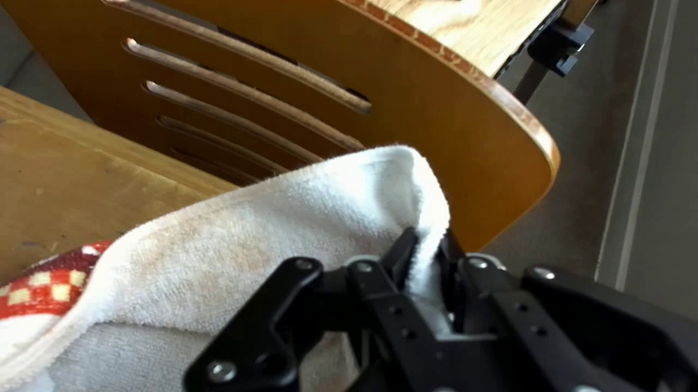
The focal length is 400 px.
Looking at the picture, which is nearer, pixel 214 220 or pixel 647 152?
pixel 214 220

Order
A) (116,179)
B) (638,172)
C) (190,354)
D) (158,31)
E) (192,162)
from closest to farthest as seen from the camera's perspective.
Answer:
1. (190,354)
2. (116,179)
3. (158,31)
4. (192,162)
5. (638,172)

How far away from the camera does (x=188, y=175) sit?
0.738 feet

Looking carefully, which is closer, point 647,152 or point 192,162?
point 192,162

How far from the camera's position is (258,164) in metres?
0.36

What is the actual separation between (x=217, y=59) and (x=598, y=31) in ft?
4.51

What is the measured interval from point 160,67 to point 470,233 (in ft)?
0.87

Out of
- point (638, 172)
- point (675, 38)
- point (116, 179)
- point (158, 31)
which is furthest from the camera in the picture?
point (675, 38)

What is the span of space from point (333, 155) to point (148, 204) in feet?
0.41

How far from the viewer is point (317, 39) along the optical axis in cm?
21.8

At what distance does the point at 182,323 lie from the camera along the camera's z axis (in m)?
0.17

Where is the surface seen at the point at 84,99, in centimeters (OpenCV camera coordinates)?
(-25.8, -9.6, 38.7)

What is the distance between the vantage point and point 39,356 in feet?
0.51

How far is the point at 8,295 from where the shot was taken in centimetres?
16.1

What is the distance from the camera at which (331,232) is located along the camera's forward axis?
17.2 centimetres

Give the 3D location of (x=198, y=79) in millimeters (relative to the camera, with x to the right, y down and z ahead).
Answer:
(-117, -91, 306)

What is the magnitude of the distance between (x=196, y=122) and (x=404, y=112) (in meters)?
0.21

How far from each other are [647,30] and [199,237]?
1549 mm

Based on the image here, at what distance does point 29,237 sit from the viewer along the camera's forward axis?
20.7cm

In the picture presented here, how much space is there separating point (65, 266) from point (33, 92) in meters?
1.30

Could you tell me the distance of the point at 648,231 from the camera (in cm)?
94.5

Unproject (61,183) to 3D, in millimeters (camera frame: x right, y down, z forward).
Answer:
(-158, -8, 217)
